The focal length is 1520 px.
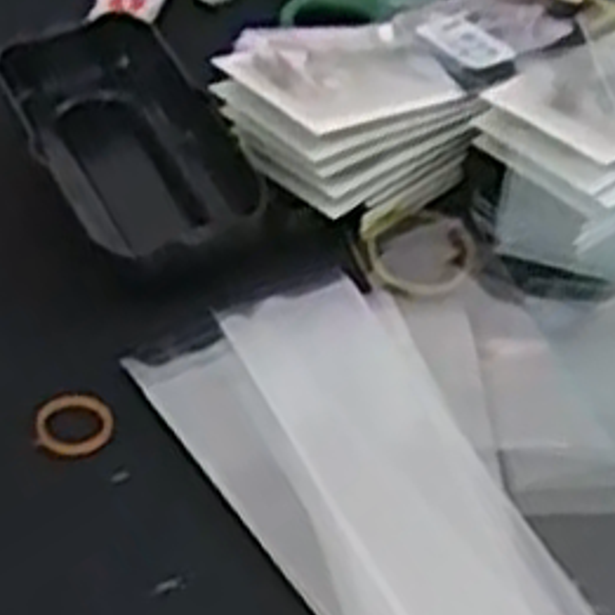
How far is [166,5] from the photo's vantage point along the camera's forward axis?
53.0 centimetres

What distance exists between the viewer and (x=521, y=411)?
0.40m

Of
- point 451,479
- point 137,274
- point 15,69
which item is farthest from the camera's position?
point 15,69

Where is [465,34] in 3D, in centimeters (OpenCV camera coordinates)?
(4.9, -8.4, 48.3)

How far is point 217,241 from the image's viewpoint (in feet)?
1.38

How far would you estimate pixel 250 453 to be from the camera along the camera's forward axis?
1.268 ft

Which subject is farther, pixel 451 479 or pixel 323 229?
pixel 323 229

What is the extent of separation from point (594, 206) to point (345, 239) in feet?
0.23

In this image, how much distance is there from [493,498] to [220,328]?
0.09 metres

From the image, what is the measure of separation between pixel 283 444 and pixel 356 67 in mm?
129

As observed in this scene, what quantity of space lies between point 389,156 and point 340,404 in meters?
0.08

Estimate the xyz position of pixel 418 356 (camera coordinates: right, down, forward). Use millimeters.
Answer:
(30, 13, 410)

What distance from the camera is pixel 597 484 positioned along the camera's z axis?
14.93 inches

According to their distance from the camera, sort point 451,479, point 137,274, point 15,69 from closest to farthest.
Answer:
point 451,479 → point 137,274 → point 15,69

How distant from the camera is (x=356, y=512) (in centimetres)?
37.4

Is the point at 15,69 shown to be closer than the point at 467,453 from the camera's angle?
No

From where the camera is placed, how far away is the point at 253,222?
42.0cm

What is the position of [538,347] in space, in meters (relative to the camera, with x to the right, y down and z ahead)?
(0.064, 0.011, 0.420)

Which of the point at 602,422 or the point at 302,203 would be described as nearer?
the point at 602,422

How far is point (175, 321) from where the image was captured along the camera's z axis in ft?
1.36

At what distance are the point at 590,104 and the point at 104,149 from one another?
0.17 meters

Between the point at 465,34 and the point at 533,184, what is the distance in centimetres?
8.4

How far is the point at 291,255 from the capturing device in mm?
431
